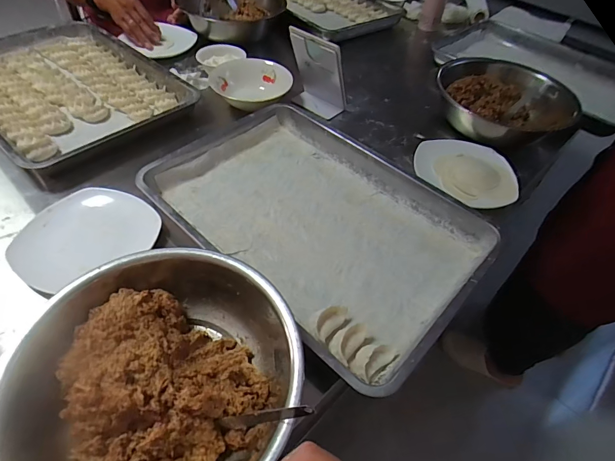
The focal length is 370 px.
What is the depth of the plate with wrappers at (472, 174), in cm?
68.6
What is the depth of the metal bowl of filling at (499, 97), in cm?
78.5
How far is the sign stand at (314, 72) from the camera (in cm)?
76.5
